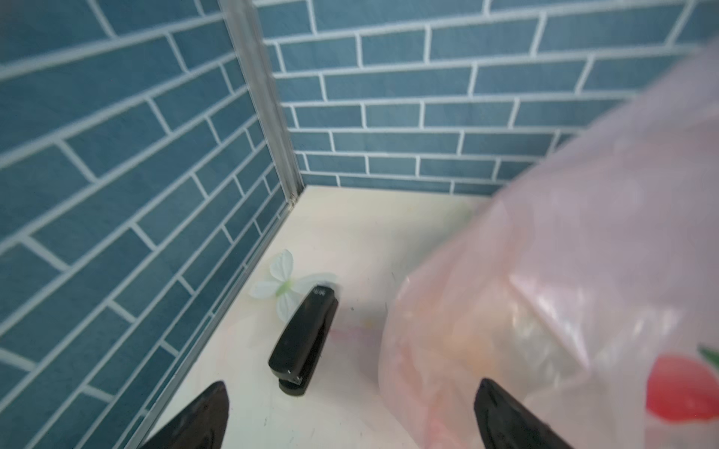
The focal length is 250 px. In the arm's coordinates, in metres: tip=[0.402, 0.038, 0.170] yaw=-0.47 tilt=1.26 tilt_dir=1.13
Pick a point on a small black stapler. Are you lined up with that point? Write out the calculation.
Small black stapler: at (305, 341)
Where the gripper would land if it went straight down: below the picture
Offset right in the picture ≈ -0.052 m
Offset up in the picture ≈ 0.082 m
Picture right, in the arm's axes = (cos(yaw), sin(yaw)) = (cos(-0.47), sin(-0.47)) = (0.892, -0.453)
Picture up, in the arm's axes = (-sin(yaw), cos(yaw)) = (0.453, 0.892)
Move = offset right × picture right + offset up × picture up = -0.052 × (0.892, -0.453) + 0.082 × (0.453, 0.892) = (-0.009, 0.097) m
New position = tip + move = (0.402, 0.038) + (-0.009, 0.097) = (0.393, 0.135) m
Length of the move = √((-0.009)² + 0.097²) = 0.097 m
Lined up (within 0.02 m)? 0.097 ≥ 0.02, so no
